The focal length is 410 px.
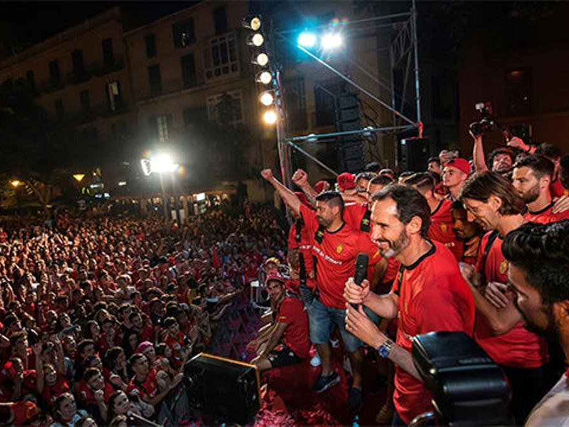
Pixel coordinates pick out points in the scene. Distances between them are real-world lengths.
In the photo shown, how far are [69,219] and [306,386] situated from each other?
2139 centimetres

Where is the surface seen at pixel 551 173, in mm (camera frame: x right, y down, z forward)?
(2081, -316, 3276)

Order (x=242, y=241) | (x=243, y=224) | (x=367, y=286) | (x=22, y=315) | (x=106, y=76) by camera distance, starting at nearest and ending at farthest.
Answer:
(x=367, y=286) < (x=22, y=315) < (x=242, y=241) < (x=243, y=224) < (x=106, y=76)

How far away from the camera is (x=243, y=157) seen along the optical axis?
23.0 m

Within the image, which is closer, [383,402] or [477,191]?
[477,191]

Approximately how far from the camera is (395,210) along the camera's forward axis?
253 cm

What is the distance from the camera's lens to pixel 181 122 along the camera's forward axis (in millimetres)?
25985

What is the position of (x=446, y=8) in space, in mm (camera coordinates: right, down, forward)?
(6730, -8564, 17322)

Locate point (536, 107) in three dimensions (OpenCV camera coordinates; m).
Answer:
(11.03, -4.63, 18.38)

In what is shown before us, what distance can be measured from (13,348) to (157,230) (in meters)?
10.8

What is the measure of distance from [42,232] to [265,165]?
1165cm

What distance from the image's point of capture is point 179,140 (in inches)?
964

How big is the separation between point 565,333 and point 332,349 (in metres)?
4.46

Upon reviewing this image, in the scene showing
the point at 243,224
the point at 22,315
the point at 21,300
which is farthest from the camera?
the point at 243,224

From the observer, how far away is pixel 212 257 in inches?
418

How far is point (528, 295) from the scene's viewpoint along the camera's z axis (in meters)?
1.50

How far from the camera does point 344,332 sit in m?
4.19

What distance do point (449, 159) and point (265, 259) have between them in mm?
5190

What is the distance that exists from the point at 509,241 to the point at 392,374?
241cm

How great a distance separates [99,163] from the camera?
28.2 m

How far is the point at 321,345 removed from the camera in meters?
4.54

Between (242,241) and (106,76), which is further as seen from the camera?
(106,76)
